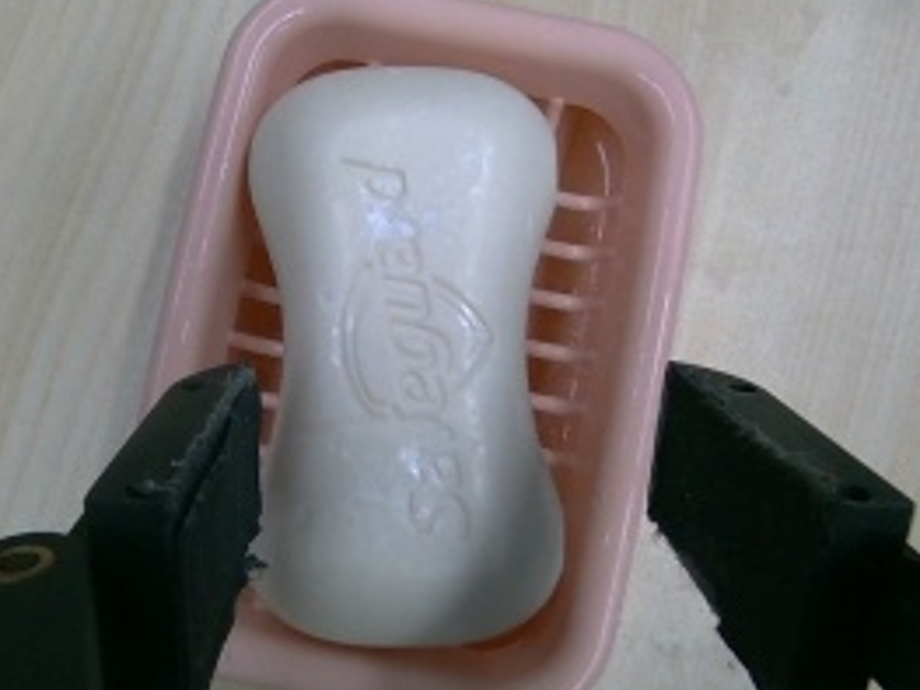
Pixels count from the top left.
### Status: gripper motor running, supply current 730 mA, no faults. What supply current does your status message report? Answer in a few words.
730 mA

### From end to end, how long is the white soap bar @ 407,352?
9.0cm

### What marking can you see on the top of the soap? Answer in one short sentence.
The soap has the word "Safeguard" on it, with a shield-like outline around the middle letters.

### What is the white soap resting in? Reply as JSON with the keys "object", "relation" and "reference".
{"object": "white soap", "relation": "in", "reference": "pink soap dish"}

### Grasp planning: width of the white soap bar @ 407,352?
3.7cm

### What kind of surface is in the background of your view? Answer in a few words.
A pale, wood-grained surface

